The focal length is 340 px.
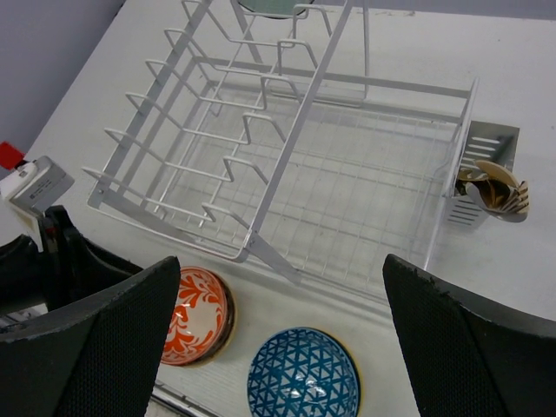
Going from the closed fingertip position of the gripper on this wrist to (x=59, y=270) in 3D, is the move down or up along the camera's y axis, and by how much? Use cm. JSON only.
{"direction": "down", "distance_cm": 3.0}

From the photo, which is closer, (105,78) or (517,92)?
(517,92)

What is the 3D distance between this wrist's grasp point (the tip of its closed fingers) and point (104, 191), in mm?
224

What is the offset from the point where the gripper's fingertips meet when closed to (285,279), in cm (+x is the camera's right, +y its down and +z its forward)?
(0.2, 7.2, 32.4)

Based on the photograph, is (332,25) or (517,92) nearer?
(517,92)

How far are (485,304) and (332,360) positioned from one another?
1.008 ft

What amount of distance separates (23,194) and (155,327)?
0.216 meters

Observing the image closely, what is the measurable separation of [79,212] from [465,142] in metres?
0.611

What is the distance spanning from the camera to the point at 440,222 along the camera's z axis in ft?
1.416

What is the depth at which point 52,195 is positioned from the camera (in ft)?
0.906

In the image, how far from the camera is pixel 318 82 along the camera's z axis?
11.42 inches

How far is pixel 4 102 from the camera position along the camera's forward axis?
67.8cm

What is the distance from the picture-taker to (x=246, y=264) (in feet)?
1.621

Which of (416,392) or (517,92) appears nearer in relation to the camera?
(416,392)

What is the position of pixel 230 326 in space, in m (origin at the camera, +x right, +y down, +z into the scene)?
(-0.066, 0.137, 0.415)

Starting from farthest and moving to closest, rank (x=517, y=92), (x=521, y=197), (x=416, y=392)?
(x=517, y=92) → (x=521, y=197) → (x=416, y=392)

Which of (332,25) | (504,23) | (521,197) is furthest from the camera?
(332,25)

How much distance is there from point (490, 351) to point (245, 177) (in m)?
0.493

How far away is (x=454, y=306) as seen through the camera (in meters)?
0.088

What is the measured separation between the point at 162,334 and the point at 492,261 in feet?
1.387

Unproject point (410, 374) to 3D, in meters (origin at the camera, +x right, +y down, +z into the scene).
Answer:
(0.044, 0.057, 0.119)

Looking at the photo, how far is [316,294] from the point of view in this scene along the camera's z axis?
456 millimetres

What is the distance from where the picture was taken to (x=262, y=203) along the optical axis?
0.232m

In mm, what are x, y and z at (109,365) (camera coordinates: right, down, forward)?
(-46, 40, 88)

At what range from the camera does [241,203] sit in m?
0.530

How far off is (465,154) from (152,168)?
0.488m

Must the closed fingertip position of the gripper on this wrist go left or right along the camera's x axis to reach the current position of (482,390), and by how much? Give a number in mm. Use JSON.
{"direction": "right", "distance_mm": 45}
